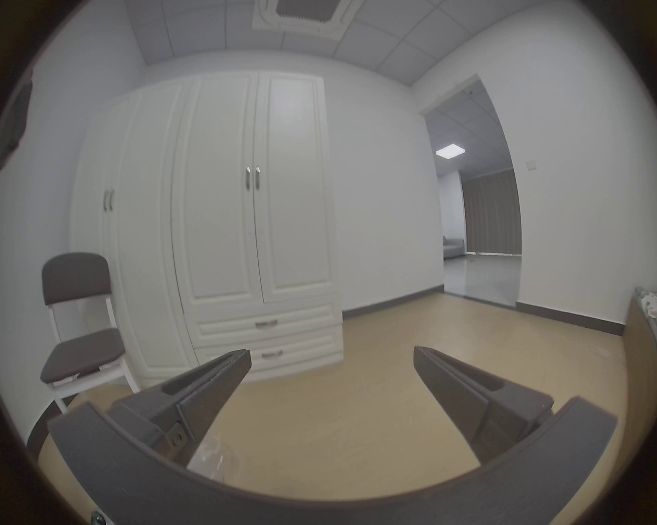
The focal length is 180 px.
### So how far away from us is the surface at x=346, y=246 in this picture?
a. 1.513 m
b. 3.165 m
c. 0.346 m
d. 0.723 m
a

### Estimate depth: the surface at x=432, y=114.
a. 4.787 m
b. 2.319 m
b

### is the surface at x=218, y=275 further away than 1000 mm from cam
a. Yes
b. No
b

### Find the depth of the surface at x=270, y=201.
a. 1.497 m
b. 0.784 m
b

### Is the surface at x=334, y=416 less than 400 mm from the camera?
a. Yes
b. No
b

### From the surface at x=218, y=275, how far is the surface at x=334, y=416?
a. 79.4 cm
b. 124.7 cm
a

